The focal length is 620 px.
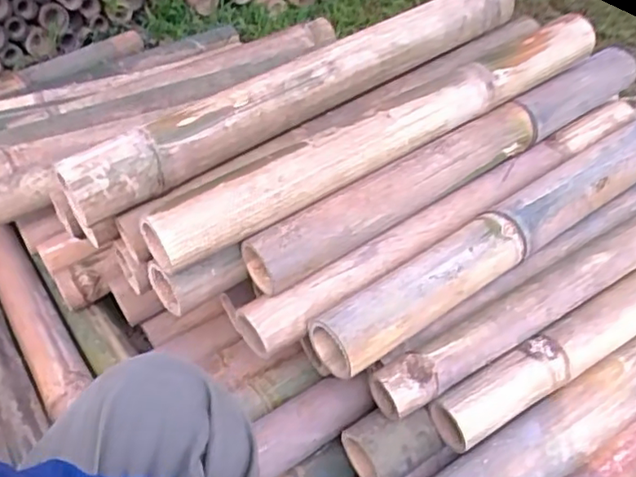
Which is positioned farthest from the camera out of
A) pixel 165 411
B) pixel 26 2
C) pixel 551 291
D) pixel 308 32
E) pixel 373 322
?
pixel 26 2

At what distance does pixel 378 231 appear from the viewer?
660mm

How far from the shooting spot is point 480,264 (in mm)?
643

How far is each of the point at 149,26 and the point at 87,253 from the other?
0.950 meters

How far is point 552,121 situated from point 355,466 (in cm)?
47.9

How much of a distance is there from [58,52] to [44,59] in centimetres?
3.8

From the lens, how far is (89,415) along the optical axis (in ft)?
1.361

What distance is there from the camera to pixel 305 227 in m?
0.608

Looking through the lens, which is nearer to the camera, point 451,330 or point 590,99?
point 451,330

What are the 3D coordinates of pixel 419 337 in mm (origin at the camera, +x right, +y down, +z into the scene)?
(105, 103, 646)

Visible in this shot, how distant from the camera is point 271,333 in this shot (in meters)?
0.609

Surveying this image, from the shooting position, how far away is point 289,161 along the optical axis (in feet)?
2.020

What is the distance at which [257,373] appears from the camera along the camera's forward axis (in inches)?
28.94

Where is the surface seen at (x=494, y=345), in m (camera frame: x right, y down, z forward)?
(0.175, 0.106, 0.618)

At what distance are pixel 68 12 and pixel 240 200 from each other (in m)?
1.263

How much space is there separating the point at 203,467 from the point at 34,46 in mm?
1445

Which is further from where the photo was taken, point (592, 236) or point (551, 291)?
point (592, 236)

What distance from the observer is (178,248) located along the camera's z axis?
0.565 m

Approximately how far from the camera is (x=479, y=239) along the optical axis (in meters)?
0.647

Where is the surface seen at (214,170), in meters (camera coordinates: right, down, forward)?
(-0.107, -0.071, 0.644)

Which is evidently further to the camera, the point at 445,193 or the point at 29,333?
the point at 29,333

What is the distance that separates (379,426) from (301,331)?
12.4 cm

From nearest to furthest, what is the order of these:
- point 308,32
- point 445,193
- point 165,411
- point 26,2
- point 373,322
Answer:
point 165,411, point 373,322, point 445,193, point 308,32, point 26,2
